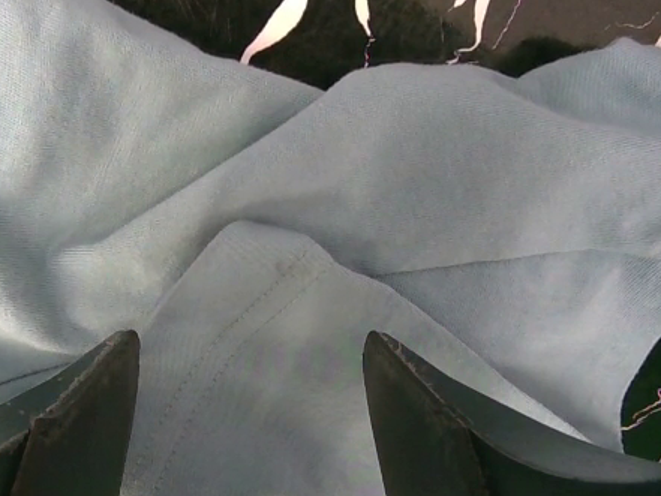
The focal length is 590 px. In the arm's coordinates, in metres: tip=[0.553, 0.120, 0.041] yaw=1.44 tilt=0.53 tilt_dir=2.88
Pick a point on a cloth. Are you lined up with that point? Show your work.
Cloth: pixel (18, 174)
Going straight down, the gripper lands at: (247, 331)
Offset right in the picture ≈ -0.055 m
Offset up in the picture ≈ 0.042 m
Picture right, in the arm's axes = (cos(yaw), sin(yaw)) = (cos(1.44), sin(1.44)) = (0.130, 0.991)
Picture up, in the arm's axes = (-sin(yaw), cos(yaw)) = (-0.991, 0.130)
Move = offset right × picture right + offset up × picture up = -0.055 × (0.130, 0.991) + 0.042 × (-0.991, 0.130) = (-0.049, -0.049) m
New position = tip + move = (0.553, 0.120) + (-0.049, -0.049) = (0.504, 0.071) m
Length of the move = √((-0.049)² + (-0.049)²) = 0.069 m
Lined up (within 0.02 m)? 0.069 ≥ 0.02, so no
